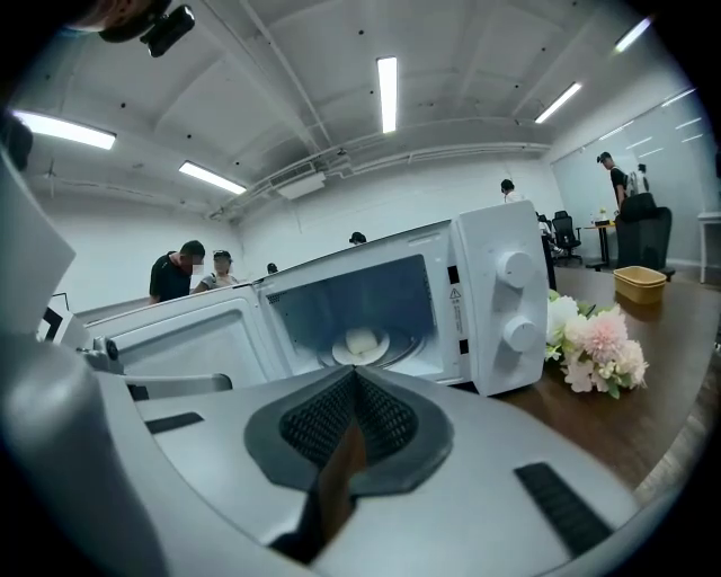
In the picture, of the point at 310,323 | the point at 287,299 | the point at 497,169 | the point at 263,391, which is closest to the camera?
the point at 263,391

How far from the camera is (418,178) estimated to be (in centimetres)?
307.6

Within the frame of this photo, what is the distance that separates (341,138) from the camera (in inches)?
108.36

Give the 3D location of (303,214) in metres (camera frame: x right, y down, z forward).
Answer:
(-1.267, -1.607, 3.605)

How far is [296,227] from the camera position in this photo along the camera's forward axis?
366.2 cm

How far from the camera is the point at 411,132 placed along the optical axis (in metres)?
2.530

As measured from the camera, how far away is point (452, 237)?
18.9 cm

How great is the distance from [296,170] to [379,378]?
11.832 feet

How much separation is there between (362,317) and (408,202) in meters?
3.364

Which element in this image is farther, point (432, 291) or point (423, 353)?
point (423, 353)

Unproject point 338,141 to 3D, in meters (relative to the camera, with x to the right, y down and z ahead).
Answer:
(-0.419, -2.890, 2.806)

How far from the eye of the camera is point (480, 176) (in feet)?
9.153

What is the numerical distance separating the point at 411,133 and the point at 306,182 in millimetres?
2272

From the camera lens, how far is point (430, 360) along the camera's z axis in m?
0.264

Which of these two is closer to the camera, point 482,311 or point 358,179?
point 482,311

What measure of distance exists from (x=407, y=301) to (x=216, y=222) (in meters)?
4.821

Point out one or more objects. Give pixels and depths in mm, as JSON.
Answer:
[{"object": "dish", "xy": [362, 357], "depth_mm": 317}]

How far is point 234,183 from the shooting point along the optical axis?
2333 mm
